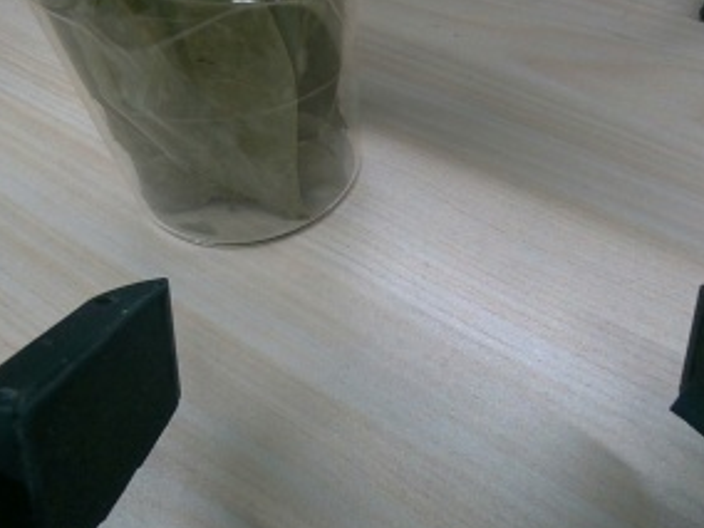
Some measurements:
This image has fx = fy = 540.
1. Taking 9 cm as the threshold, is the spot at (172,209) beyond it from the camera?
Yes
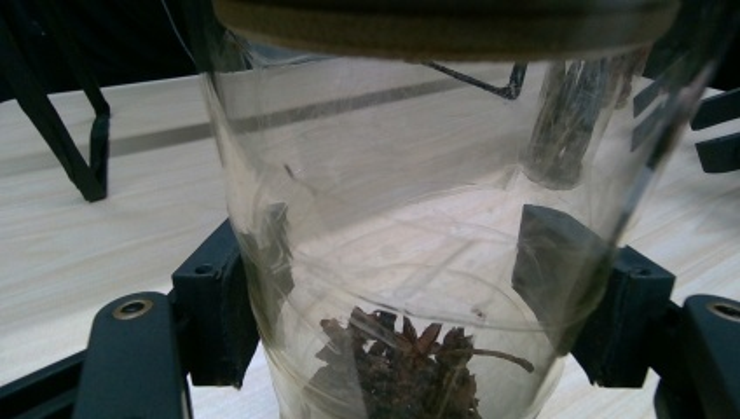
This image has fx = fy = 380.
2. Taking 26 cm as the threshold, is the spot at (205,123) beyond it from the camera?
Yes
